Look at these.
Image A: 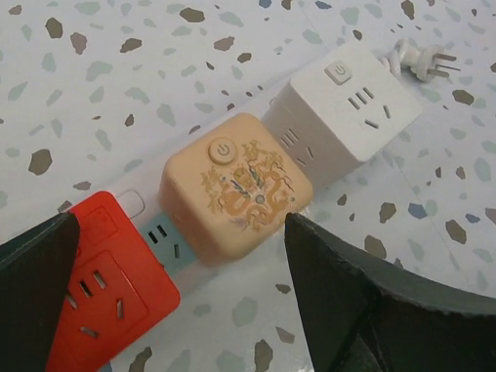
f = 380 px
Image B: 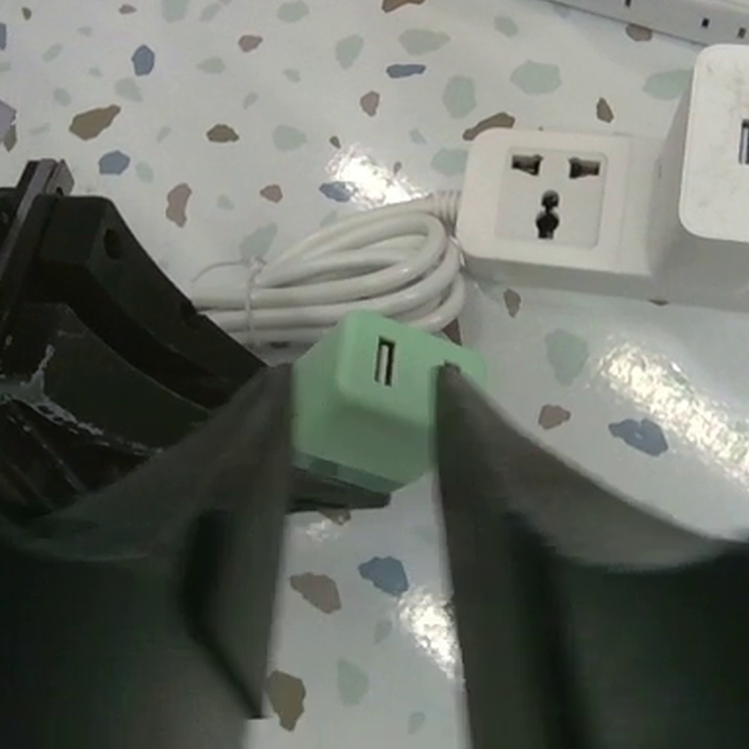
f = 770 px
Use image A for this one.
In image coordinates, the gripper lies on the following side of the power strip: right.
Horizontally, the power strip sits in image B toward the right.
